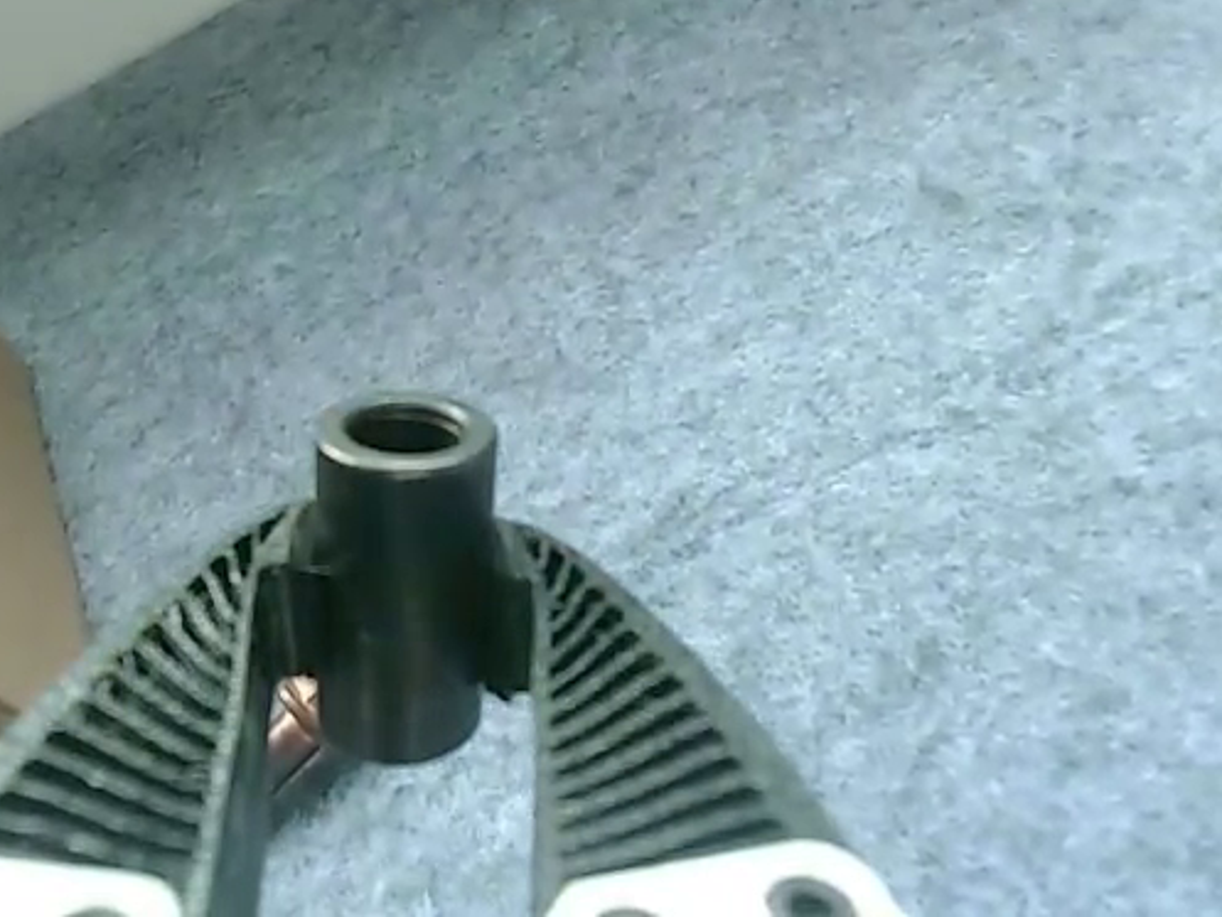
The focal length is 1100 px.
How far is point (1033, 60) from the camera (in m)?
0.26
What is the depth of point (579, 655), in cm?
9.7
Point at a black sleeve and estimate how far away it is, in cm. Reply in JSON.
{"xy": [406, 660], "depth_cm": 10.7}
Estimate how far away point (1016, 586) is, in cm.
18.6
